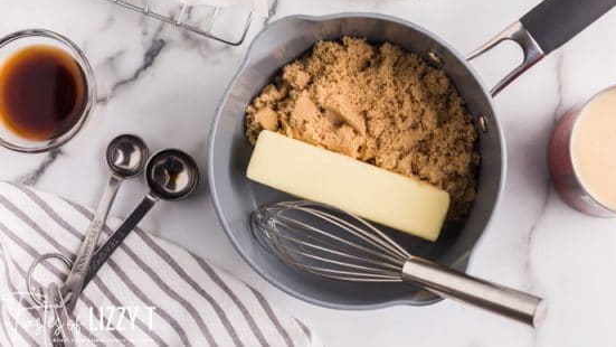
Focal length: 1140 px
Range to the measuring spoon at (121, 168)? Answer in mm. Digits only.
716

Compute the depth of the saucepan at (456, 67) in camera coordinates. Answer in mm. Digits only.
657

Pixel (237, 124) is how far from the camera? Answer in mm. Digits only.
683

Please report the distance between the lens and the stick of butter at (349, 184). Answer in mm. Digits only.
666

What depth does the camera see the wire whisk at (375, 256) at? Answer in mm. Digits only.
688

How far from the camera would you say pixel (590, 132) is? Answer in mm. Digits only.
659

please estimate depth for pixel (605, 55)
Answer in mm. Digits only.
719

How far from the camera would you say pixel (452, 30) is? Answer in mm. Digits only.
720

